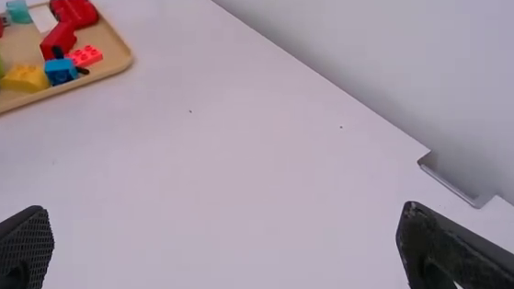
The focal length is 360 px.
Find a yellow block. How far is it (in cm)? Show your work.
Pixel: (24, 77)
Edges: (4, 76), (47, 80)
Apparent size = √((47 − 4)² + (80 − 76)²) = 43 px
True size ≈ 5.3 cm
Distance = focal length × true size / apparent size = 360 × 5.3 / 43 = 44.4 cm
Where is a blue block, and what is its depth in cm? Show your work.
Pixel: (18, 11)
Edges: (14, 0), (22, 23)
Apparent size = √((22 − 14)² + (23 − 0)²) = 24 px
True size ≈ 3.9 cm
Distance = focal length × true size / apparent size = 360 × 3.9 / 24 = 58.5 cm
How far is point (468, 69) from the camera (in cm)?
34.3
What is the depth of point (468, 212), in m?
0.32
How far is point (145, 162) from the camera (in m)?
0.37
